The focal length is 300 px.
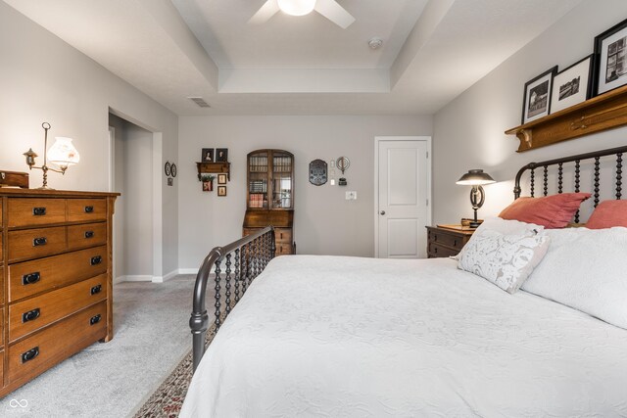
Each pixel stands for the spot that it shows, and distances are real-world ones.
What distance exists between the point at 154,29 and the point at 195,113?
2193mm

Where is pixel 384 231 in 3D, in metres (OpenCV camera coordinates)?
(1.10, 0.35, 4.62)

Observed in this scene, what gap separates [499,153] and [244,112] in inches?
131

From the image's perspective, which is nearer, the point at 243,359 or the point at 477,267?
the point at 243,359

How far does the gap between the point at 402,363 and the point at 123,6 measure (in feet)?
8.73

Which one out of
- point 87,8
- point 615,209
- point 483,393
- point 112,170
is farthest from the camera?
point 112,170

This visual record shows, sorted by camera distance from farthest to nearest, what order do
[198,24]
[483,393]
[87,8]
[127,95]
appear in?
1. [127,95]
2. [198,24]
3. [87,8]
4. [483,393]

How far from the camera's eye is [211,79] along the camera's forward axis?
3412mm

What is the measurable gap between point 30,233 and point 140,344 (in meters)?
1.13

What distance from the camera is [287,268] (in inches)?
71.1

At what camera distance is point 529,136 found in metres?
2.46

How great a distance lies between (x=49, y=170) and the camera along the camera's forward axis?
93.7 inches

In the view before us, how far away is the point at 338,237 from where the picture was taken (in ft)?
15.2

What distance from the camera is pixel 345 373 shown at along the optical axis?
0.82 metres

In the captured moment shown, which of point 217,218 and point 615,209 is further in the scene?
point 217,218

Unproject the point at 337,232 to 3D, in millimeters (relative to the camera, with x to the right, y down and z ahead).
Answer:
(374, 366, 4641)

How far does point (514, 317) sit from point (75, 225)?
102 inches

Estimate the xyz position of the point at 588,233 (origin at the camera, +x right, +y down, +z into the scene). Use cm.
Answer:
(118, 11, 129)

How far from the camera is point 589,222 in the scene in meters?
1.55

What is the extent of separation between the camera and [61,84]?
8.11 ft

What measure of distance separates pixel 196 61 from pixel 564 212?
3.27 meters

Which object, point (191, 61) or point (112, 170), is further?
point (112, 170)

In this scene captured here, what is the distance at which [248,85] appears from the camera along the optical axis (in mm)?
3660
